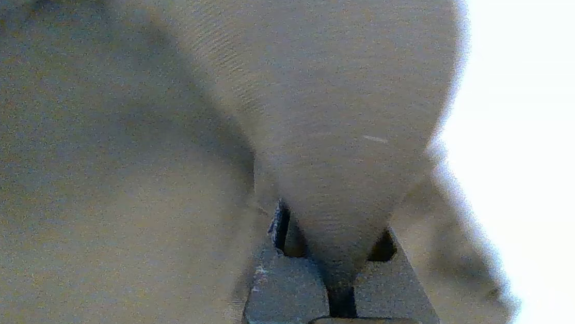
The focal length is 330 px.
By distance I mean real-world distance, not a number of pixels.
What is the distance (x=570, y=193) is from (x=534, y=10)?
0.157 meters

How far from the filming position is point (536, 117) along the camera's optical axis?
26.9 cm

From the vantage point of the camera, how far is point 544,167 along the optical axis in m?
0.276

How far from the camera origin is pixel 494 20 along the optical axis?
25.2cm

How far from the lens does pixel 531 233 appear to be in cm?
27.9

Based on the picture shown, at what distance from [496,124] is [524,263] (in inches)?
4.86

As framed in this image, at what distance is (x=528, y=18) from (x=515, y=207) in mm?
151

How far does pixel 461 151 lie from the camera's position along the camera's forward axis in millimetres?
253

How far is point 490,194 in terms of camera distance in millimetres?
265

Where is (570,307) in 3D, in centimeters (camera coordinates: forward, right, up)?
(29.2, 25.5, -13.2)

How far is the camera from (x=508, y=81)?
0.260 metres

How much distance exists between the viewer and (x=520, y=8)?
0.838 feet

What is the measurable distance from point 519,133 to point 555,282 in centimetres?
14.1

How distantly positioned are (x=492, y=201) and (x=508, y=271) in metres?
0.063

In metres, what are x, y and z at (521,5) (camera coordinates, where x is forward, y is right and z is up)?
(0.255, 0.182, 0.122)

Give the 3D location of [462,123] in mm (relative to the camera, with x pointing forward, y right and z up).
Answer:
(251, 133, 30)

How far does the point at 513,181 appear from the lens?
270 mm
